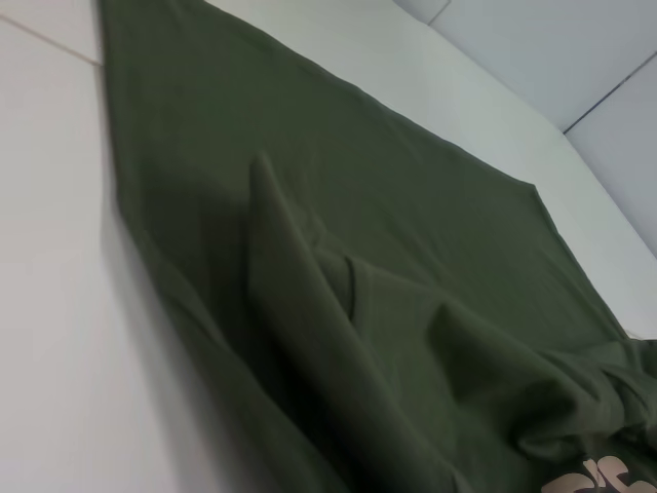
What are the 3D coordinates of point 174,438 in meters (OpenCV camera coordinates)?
(-0.048, 0.061, 0.204)

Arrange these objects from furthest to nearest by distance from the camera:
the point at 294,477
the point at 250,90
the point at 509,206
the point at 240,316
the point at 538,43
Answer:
the point at 538,43
the point at 509,206
the point at 250,90
the point at 240,316
the point at 294,477

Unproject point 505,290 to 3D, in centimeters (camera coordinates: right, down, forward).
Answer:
(13.9, 3.0, 47.3)

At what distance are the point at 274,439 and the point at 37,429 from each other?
7.8 centimetres

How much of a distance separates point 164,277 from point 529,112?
983 millimetres

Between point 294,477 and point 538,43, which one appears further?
point 538,43

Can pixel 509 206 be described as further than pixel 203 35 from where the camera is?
Yes

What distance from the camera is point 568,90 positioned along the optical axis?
3.744 ft

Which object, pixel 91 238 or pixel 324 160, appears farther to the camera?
pixel 324 160

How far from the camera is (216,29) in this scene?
1.397 ft

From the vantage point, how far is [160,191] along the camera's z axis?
271mm

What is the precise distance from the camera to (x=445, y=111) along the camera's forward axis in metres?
0.71

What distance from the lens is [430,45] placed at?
89.1cm

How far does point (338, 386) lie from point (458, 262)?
0.23 meters

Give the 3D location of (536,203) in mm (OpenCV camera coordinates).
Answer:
(235, -51, 687)

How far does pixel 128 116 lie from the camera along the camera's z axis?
297mm

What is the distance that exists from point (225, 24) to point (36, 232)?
0.886 ft

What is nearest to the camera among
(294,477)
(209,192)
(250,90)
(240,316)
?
(294,477)

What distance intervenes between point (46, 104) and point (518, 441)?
27.6cm

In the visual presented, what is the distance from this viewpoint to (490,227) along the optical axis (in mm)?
544

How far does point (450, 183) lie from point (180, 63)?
27.2 cm

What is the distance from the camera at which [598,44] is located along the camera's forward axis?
3.547 ft

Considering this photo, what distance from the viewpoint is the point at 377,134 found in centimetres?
50.8
